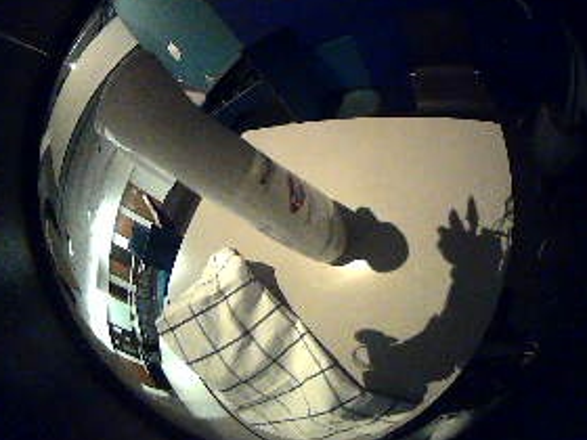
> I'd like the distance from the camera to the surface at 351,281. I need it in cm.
About 18.9 cm from the camera.
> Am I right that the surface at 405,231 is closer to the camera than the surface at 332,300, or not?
yes
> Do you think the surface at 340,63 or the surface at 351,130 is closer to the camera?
That would be the surface at 351,130.
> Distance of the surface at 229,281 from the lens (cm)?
Estimated at 22.1 cm.
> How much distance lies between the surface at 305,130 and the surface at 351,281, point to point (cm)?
About 35.2 cm.
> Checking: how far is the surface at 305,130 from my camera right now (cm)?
Maybe 35.9 cm.
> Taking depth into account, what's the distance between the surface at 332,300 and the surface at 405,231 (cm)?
Approximately 12.7 cm.
